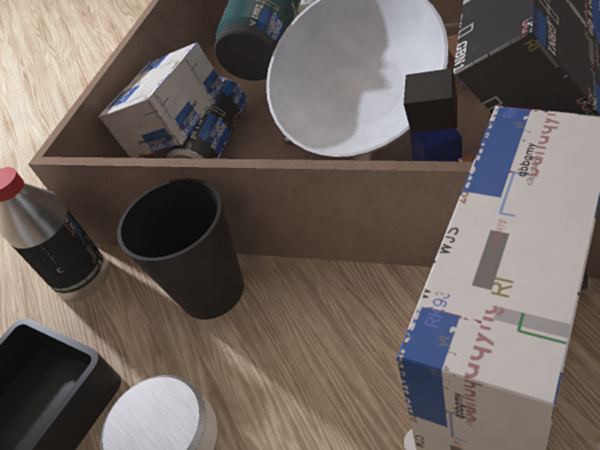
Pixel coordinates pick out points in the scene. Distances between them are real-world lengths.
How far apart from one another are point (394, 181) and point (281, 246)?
0.487 feet

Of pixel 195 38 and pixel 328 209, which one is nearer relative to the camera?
pixel 328 209

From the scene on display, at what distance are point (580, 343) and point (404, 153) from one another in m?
0.263

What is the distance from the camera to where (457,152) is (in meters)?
0.566

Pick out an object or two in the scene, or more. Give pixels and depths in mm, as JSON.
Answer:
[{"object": "bowl", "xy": [352, 72], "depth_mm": 638}, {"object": "box", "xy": [163, 102], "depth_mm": 600}, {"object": "block", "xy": [430, 100], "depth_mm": 489}, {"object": "cup", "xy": [174, 229], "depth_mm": 541}]

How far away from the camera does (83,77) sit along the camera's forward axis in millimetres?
895

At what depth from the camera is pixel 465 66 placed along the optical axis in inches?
16.86

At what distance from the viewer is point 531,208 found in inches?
10.92

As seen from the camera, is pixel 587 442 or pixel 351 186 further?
pixel 351 186

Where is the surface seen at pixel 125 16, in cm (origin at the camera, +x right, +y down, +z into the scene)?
(-29.9, -35.6, 100.2)

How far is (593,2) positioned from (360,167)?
0.260m

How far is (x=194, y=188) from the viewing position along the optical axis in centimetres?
51.3

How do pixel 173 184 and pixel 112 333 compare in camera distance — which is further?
pixel 112 333

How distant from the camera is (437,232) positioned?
484 millimetres

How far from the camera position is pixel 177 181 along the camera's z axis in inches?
20.12

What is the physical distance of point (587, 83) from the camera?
43.4cm

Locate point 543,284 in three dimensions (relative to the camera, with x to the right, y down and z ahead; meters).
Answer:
(0.104, 0.025, 0.250)

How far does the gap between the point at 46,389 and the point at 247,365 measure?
18.7 cm
